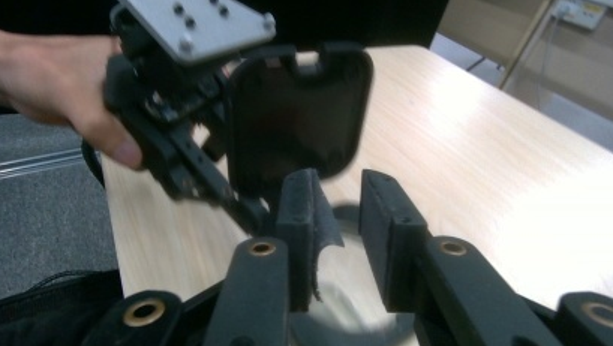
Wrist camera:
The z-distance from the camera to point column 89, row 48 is 18cm.
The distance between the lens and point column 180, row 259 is 23cm.
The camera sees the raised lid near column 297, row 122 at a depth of 15cm.
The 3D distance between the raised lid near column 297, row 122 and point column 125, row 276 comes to 17cm.
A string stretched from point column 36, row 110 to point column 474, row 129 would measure 45cm.
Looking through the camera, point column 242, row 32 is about 15cm away.
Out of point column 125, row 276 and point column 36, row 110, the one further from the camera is point column 125, row 276.
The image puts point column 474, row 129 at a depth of 43cm.
